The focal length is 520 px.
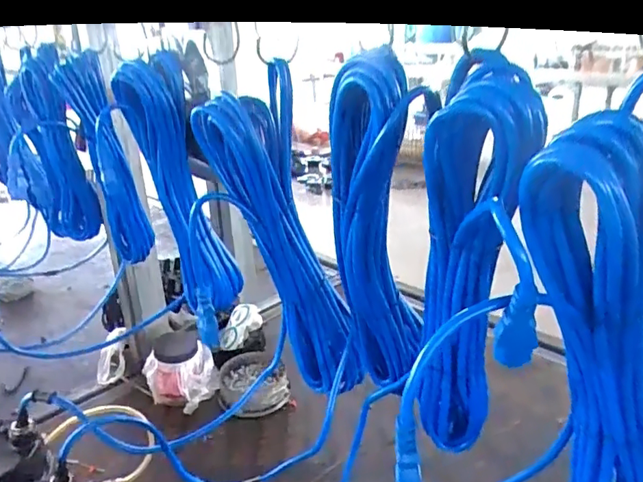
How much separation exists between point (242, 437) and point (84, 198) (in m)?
0.547

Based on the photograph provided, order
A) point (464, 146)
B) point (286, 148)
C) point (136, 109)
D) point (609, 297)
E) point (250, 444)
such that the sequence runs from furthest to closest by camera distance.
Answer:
point (250, 444), point (136, 109), point (286, 148), point (464, 146), point (609, 297)

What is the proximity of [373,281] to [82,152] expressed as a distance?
0.645 meters

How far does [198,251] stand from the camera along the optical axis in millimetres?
748

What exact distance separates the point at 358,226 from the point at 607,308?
20.7 cm

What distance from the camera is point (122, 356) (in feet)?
3.572

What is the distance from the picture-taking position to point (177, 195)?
0.680 m

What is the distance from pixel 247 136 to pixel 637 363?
0.393 m

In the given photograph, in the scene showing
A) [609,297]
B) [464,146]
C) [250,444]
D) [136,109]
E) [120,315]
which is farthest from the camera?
[120,315]

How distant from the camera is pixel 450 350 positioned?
1.460 ft

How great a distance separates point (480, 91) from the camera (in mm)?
347

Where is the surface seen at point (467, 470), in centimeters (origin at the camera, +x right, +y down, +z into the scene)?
(24.3, 38.2, 86.9)

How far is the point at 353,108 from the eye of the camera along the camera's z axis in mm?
400

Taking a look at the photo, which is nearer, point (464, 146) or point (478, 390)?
point (464, 146)

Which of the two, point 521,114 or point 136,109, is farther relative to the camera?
point 136,109

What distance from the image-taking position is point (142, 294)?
1.099 m

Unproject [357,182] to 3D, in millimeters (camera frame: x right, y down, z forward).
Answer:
(30, -48, 426)

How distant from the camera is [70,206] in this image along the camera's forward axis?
1.064m

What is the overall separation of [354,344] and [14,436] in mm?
396

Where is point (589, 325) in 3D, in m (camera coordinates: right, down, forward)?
(0.180, 0.057, 0.351)

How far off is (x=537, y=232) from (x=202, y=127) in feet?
1.122

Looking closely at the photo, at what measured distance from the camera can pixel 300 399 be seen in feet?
3.369

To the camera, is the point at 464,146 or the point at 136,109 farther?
the point at 136,109
